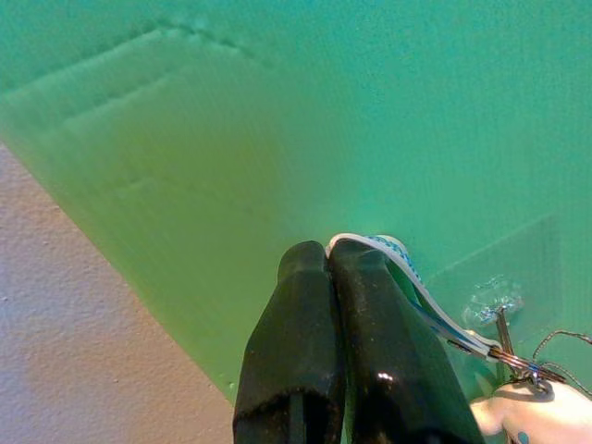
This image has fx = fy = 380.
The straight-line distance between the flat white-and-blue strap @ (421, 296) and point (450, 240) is 20 mm.
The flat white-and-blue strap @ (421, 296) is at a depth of 115 mm.
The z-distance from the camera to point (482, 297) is 131 mm.
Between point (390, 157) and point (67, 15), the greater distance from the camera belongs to point (390, 157).
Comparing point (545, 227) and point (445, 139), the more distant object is point (545, 227).
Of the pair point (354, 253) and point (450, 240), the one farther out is point (450, 240).
